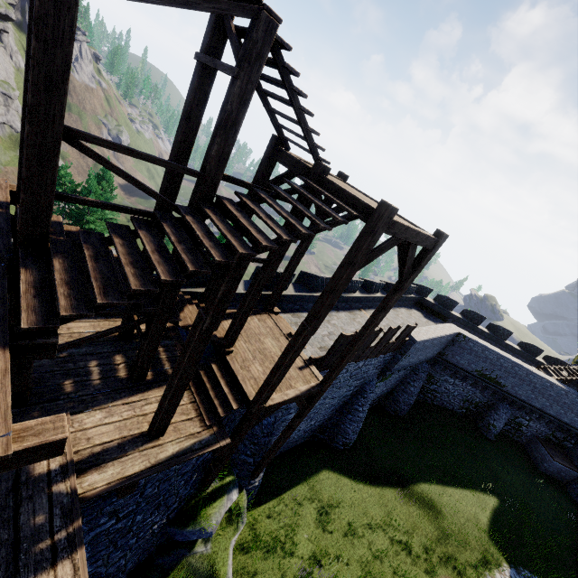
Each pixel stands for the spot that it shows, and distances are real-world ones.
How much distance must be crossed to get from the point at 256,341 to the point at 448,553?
51.5 feet

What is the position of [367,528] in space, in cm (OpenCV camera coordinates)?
(397, 1217, 1467)

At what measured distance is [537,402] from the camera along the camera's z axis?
2394cm

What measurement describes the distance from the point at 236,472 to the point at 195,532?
338 centimetres

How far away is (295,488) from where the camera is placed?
15.2 metres

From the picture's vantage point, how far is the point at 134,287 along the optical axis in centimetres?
375

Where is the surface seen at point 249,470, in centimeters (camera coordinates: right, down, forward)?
(-166, 768, 1220)

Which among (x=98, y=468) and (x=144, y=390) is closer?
(x=98, y=468)

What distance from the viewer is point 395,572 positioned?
43.2ft

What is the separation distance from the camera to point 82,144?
3953mm

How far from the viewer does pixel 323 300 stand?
20.1ft

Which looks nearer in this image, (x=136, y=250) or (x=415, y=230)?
(x=136, y=250)

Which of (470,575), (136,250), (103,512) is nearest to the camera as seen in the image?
(136,250)

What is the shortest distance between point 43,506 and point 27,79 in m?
6.83

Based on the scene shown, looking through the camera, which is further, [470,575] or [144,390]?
[470,575]

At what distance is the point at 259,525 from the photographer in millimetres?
12547

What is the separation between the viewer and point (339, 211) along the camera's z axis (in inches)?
383

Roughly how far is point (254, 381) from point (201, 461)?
308 cm

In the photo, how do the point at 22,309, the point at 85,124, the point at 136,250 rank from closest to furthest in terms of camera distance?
the point at 22,309 → the point at 136,250 → the point at 85,124

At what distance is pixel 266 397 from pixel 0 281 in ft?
18.7

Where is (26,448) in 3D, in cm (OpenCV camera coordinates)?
(-242, 147, 267)

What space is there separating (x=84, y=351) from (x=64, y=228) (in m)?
3.41

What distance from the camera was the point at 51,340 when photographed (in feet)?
11.8
